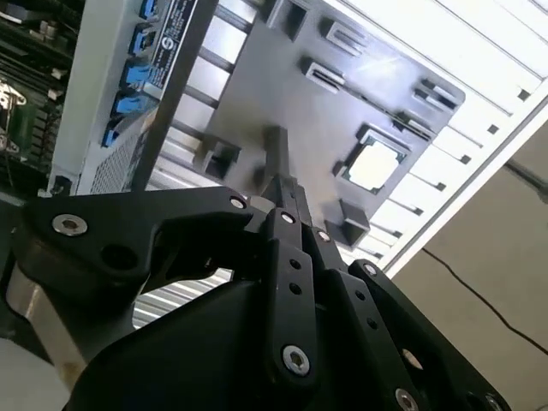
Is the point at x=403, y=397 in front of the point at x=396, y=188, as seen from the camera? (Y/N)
Y

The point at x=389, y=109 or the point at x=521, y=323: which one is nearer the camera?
the point at x=389, y=109

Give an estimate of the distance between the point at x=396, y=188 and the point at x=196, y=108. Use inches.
9.6 inches

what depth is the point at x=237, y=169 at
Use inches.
15.0 inches

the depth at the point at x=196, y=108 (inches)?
13.8 inches

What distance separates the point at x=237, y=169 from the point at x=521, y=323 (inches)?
78.7 inches

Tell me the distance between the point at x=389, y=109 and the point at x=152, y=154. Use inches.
9.9 inches

